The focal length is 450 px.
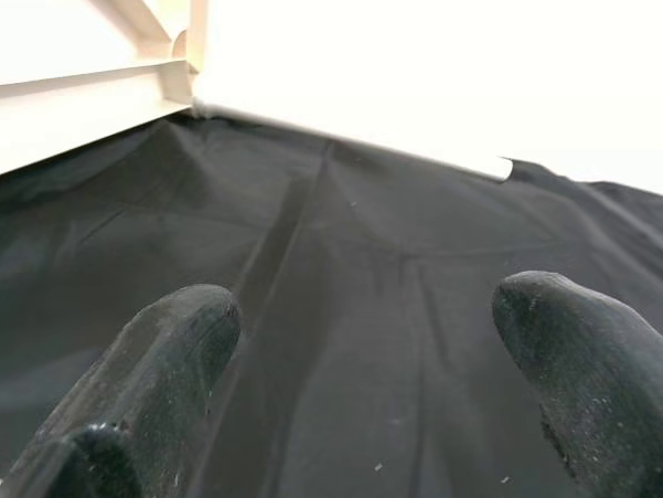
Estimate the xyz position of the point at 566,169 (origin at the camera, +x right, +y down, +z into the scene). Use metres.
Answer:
(0.306, -0.104, 0.581)

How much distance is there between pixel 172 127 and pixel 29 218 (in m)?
0.239

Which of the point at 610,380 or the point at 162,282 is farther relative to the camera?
the point at 162,282

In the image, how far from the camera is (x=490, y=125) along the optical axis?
0.568 m

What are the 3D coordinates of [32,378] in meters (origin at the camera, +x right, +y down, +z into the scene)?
(-0.109, 0.047, 0.161)

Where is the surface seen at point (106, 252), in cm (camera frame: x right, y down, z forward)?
(-12.6, 0.2, 24.8)

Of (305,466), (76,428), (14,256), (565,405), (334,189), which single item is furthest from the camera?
(334,189)

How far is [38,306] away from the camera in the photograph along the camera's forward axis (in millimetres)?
197

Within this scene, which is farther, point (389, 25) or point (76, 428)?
point (389, 25)

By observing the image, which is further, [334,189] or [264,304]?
[334,189]

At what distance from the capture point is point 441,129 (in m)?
0.574

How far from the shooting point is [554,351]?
8.0 cm

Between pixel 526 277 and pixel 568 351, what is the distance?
21mm

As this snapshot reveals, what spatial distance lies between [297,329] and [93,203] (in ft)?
0.599

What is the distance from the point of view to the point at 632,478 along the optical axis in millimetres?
61

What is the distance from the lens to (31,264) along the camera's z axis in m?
0.225

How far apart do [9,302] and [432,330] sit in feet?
0.654

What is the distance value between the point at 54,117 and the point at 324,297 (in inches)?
10.58

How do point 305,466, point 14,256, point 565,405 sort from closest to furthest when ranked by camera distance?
point 565,405 < point 305,466 < point 14,256

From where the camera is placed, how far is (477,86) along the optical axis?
21.72 inches

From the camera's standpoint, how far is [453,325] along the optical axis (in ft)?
0.775

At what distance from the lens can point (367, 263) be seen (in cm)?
28.4
